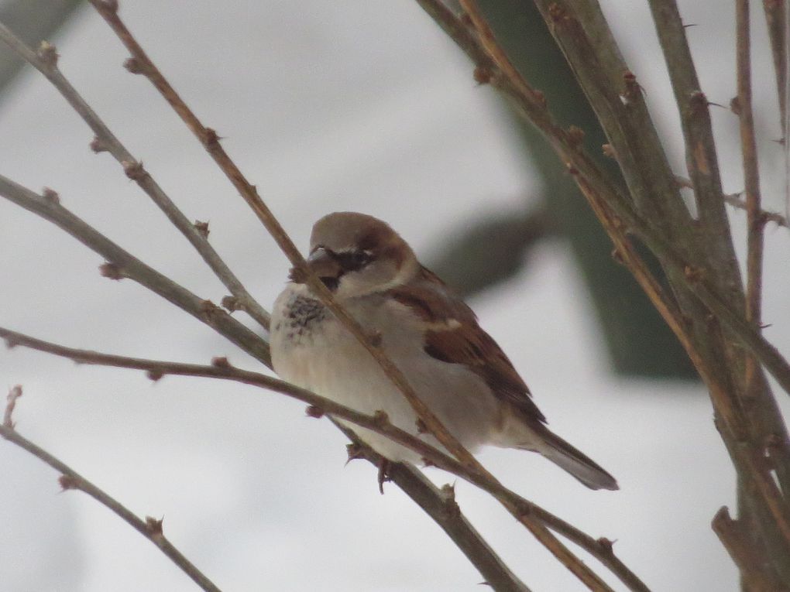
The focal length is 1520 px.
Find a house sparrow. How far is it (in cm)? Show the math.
Position in the image: (410, 344)
Edge pixels: (292, 271), (615, 488)
Span in the image = sqrt((615 - 292)**2 + (488 - 271)**2) = 389 px
Physical span ~ 12.8 cm
Depth = focal length * physical span / span in the image = 1520 * 12.8 / 389 = 50.0 cm
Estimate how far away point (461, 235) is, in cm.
65.9
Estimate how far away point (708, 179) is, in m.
0.351
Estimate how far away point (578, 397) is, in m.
0.698
